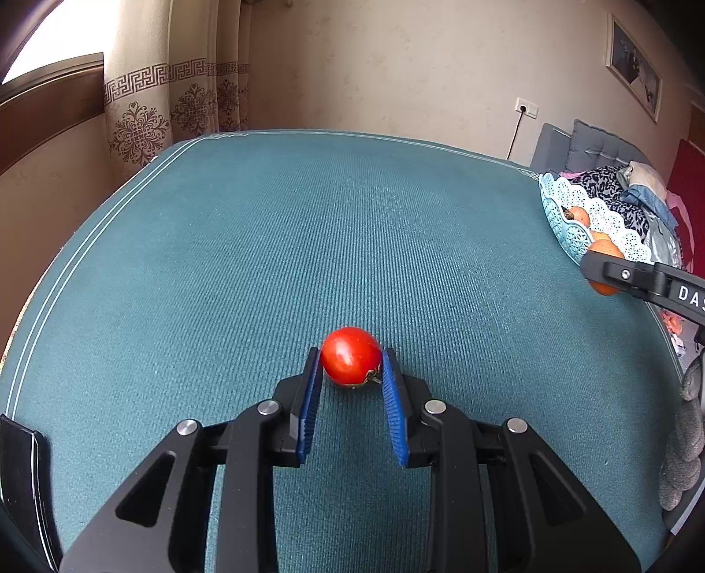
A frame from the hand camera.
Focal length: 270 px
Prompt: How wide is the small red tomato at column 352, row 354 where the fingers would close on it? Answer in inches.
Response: 1.1

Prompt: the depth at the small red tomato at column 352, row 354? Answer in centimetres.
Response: 11.2

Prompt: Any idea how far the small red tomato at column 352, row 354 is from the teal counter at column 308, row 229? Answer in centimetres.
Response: 13.1

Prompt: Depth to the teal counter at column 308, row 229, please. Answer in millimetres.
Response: 213

